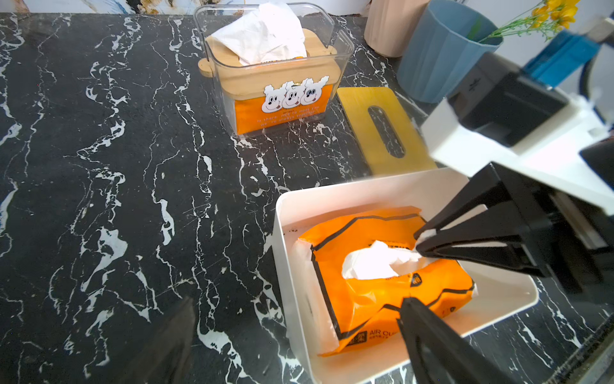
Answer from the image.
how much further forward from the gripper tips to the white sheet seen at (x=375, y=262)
approx. 6.0 centimeters
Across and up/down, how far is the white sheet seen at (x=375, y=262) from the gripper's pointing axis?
right 5.8 centimeters, down 3.5 centimeters
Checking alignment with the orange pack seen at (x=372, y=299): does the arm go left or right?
right
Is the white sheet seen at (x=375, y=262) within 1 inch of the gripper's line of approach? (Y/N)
N
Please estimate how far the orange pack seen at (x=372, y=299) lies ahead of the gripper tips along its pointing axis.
approx. 4.3 centimeters
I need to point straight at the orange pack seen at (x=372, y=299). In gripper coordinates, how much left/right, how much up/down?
right 5.3 centimeters, down 5.1 centimeters
